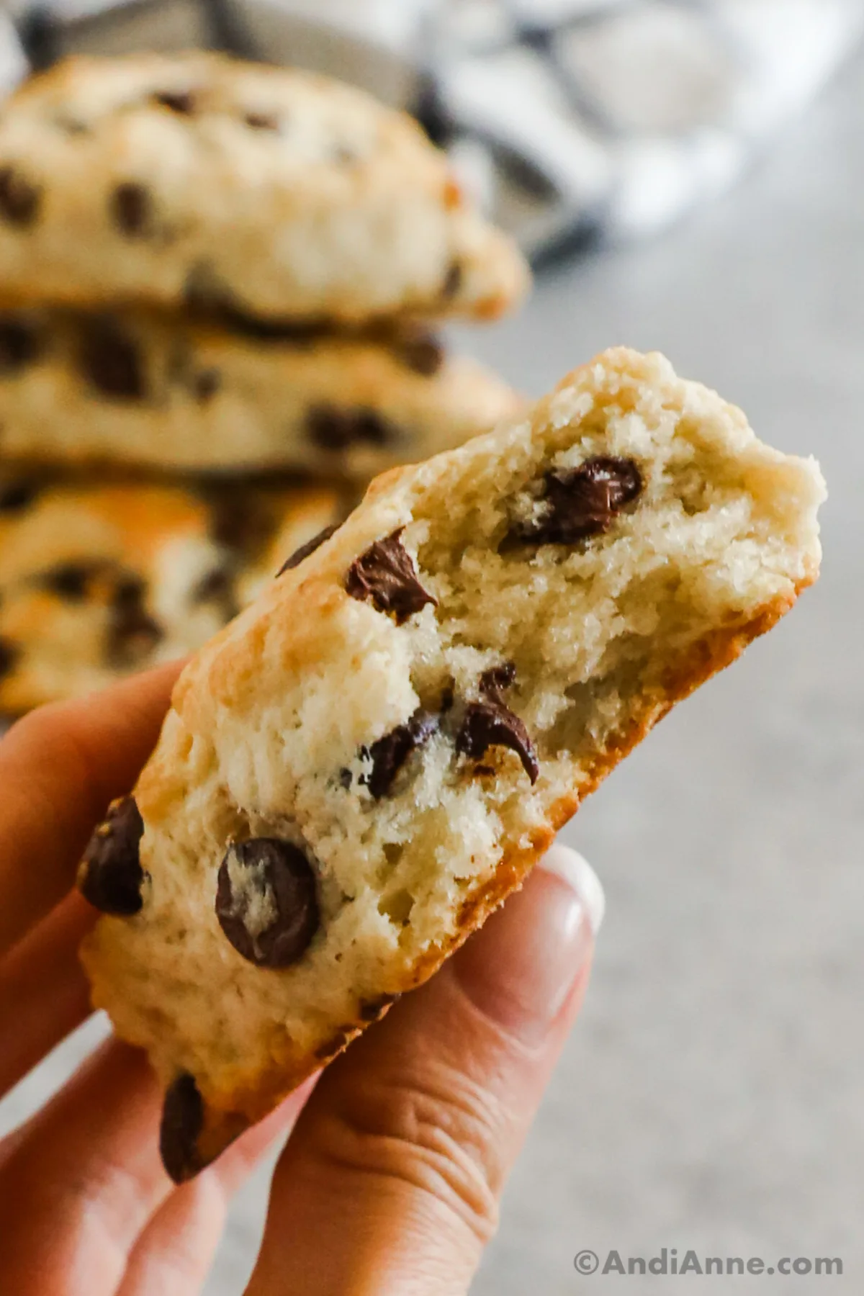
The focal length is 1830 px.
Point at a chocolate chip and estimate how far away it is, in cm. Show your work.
Location: (267, 901)
Opposite edges: (255, 837), (279, 967)
Apparent size = √((279 - 255)² + (967 - 837)²) = 132 px
Physical size ≈ 1.0 cm
Distance from the camera = focal length × physical size / apparent size = 1830 × 1.0 / 132 = 13.9 cm
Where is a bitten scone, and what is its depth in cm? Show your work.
Location: (424, 726)
Opposite edges: (126, 1037), (728, 408)
Apparent size = √((728 - 126)² + (1037 - 408)²) = 871 px
Physical size ≈ 7.1 cm
Distance from the camera = focal length × physical size / apparent size = 1830 × 7.1 / 871 = 14.9 cm
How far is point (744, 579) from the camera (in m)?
0.15
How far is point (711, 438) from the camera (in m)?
0.15
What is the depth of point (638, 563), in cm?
14.9
